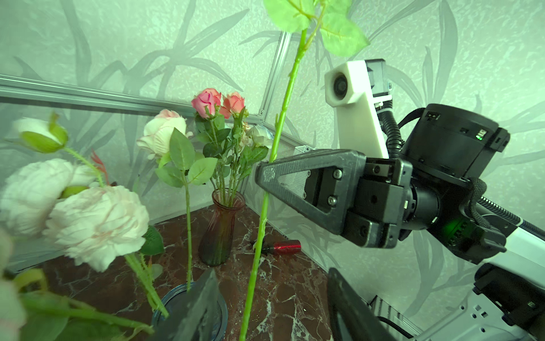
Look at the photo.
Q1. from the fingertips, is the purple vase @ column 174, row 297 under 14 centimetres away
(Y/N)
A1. N

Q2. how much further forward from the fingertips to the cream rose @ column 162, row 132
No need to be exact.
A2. Roughly 24 centimetres

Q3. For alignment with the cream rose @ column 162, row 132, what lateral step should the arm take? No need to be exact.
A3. 17 centimetres to the left

